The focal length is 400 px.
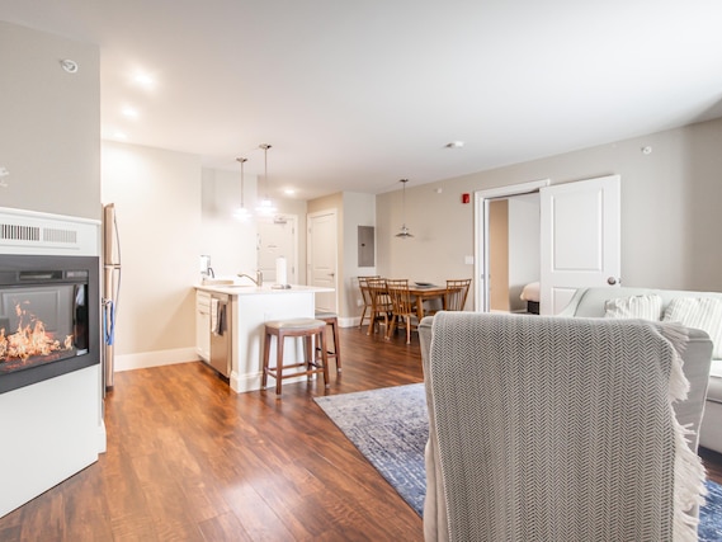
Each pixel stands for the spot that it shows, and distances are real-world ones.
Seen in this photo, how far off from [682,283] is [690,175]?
40.5 inches

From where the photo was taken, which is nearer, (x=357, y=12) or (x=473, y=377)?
(x=473, y=377)

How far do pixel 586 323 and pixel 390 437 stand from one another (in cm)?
186

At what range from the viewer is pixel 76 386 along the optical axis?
2.21 metres

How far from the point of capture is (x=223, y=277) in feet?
17.5

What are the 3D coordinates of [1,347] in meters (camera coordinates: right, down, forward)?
(-1.60, 0.34, 1.79)

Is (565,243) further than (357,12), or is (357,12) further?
(565,243)

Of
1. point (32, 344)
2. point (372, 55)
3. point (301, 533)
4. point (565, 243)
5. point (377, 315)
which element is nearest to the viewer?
point (301, 533)

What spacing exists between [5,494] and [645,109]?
4911 mm

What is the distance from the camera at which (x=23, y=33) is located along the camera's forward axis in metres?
2.24

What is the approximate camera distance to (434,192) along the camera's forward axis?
640 cm

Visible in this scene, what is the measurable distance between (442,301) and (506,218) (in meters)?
2.43

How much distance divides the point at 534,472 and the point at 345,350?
4.18m

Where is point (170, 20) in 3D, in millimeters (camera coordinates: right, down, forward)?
(-1012, -1328, 2127)

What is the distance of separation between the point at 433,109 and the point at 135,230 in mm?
3281

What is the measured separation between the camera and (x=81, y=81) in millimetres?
2395

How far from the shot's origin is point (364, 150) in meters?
4.56

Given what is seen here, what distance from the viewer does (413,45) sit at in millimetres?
2372

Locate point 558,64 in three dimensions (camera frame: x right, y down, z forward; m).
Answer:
(1.30, -1.36, 2.60)

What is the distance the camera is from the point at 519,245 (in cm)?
744

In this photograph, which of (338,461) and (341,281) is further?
(341,281)

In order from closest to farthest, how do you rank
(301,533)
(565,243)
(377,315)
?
(301,533) < (565,243) < (377,315)

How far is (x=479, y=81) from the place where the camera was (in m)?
2.86
